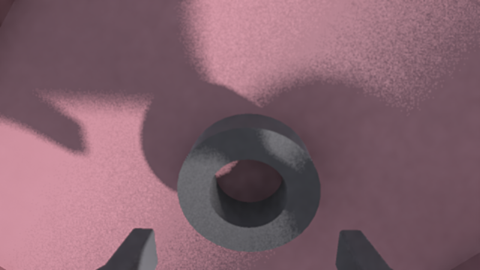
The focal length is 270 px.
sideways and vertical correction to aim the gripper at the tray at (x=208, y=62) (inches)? Left 0.6 in; up 2.4 in.
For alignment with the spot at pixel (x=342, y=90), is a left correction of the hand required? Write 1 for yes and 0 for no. 0
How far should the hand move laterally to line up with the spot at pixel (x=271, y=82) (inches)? Right 0.4 in.
